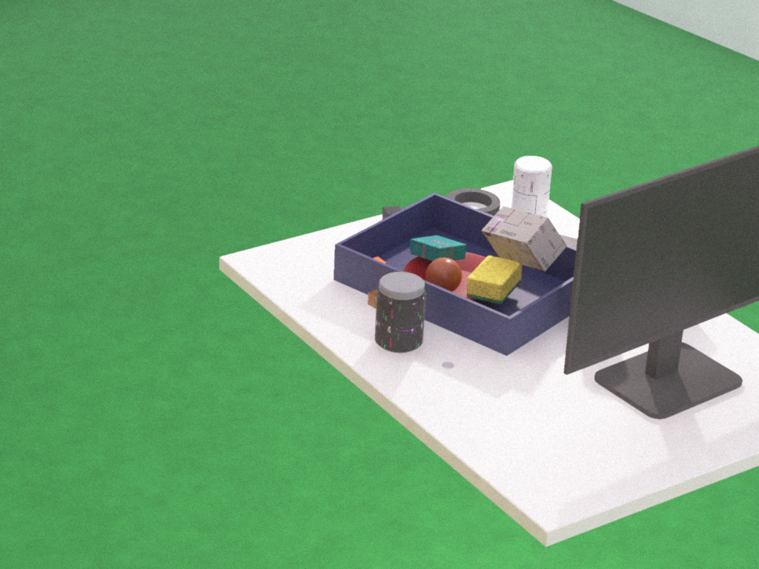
nearest pick (the sponge at (494, 279), the point at (750, 307)): the sponge at (494, 279)
the point at (740, 310) depth estimate: 5.3 meters
the point at (588, 21) depth beyond the can at (531, 185): 3.2 meters
Distance (the sponge at (494, 279), the can at (531, 185)): 0.4 meters
the point at (264, 187) behind the box at (524, 238) (depth): 2.3 meters
Euclidean the point at (750, 307)–the box at (524, 238): 1.9 meters
spatial distance the point at (730, 376) to the point at (220, 264): 1.0 meters
